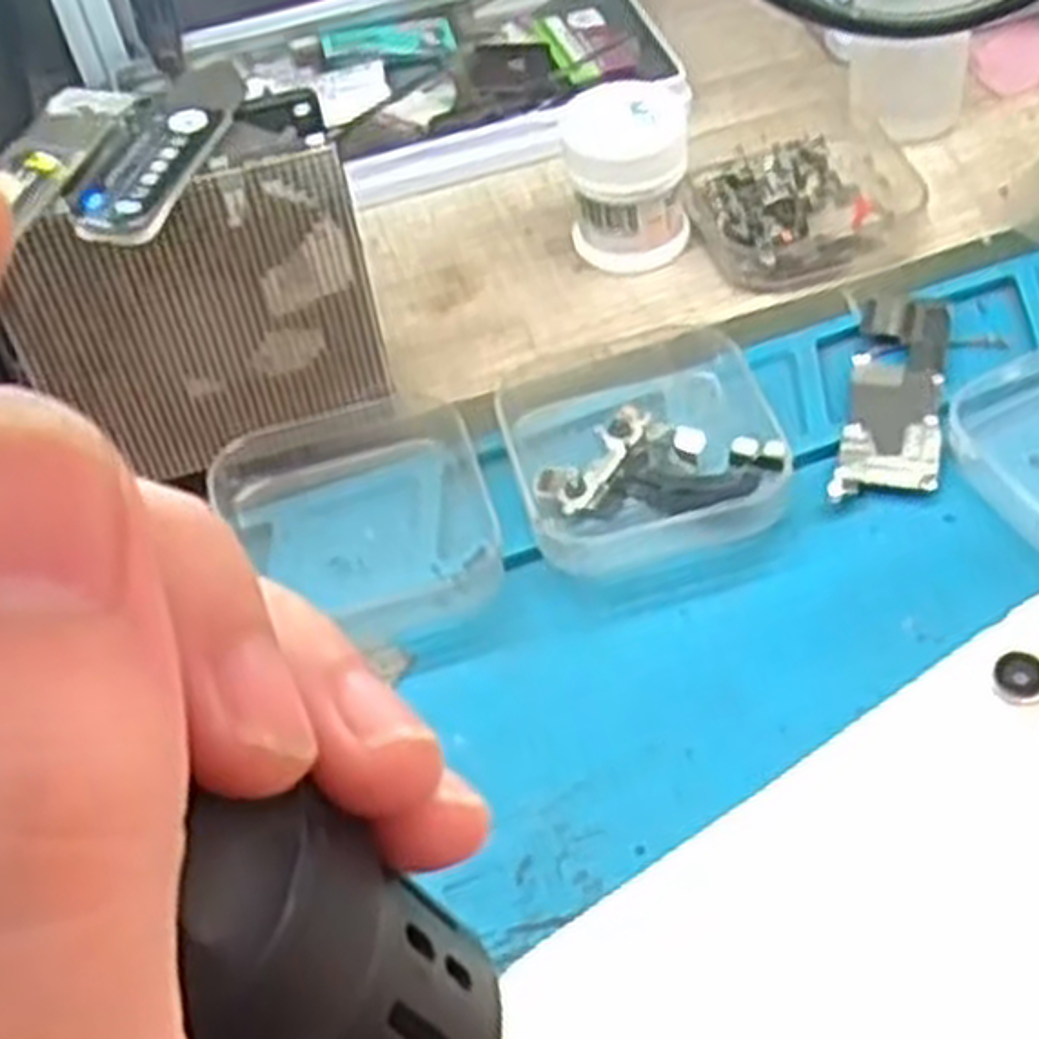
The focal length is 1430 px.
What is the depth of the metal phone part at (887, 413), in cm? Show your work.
Endpoints: (903, 297), (883, 489)
Actual size ~ 4.9 cm
Size in the image = sqrt((903 - 883)**2 + (489 - 297)**2) = 193 px
Distance = focal length * actual size / size in the image = 1430 * 4.9 / 193 = 36.3 cm
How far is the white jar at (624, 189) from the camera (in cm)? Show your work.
Endpoints: (621, 81), (632, 275)
Actual size ~ 5.6 cm
Size in the image = sqrt((632 - 621)**2 + (275 - 81)**2) = 194 px
Distance = focal length * actual size / size in the image = 1430 * 5.6 / 194 = 41.3 cm
